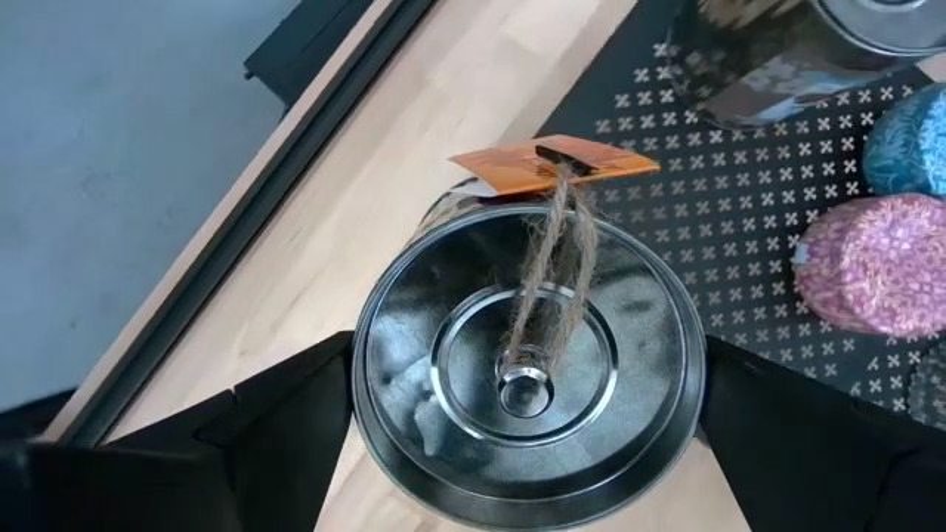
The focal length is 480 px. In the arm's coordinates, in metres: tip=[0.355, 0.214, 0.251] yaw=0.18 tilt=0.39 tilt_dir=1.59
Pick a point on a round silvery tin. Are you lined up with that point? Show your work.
Round silvery tin: at (528, 368)
Spot straight below the gripper: (521, 354)
Gap right in the image ≈ -0.001 m
Gap up in the image ≈ -0.001 m
Image right, in the arm's axes = (cos(yaw), sin(yaw)) = (cos(0.18), sin(0.18)) = (0.984, 0.179)
Image up, in the arm's axes = (-sin(yaw), cos(yaw)) = (-0.179, 0.984)
Move = gap right · image right + gap up · image up = -0.001 · (0.984, 0.179) + (-0.001) · (-0.179, 0.984) = (-0.001, -0.001) m
Target = tip + move = (0.355, 0.214) + (-0.001, -0.001) = (0.354, 0.213) m
Distance to move = √((-0.001)² + (-0.001)²) = 0.001 m
Lined up (within 0.02 m)? 0.001 < 0.02, so yes
